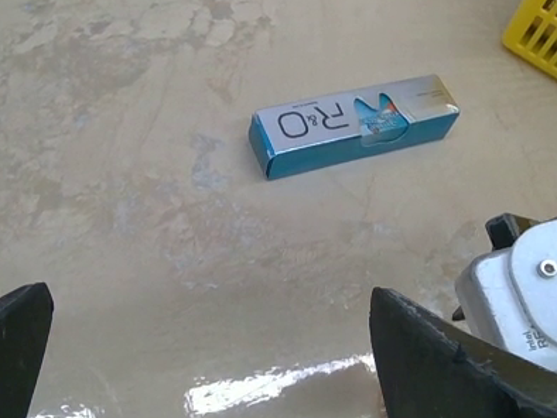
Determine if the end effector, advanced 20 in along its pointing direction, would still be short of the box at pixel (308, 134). No.
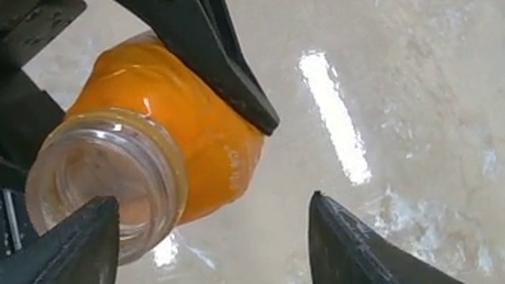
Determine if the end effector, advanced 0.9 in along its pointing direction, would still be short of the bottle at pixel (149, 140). No.
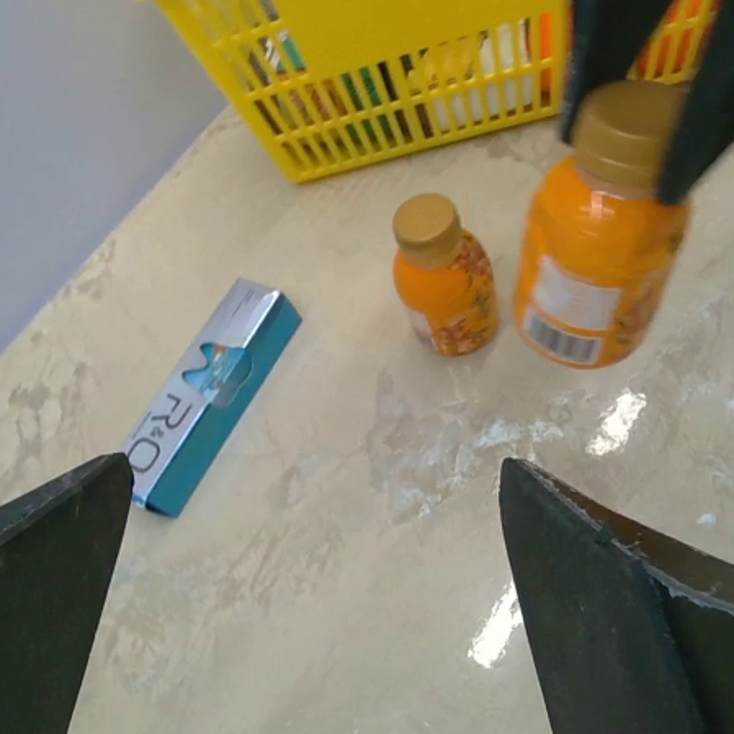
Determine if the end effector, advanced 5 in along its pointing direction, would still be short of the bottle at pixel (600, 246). No.
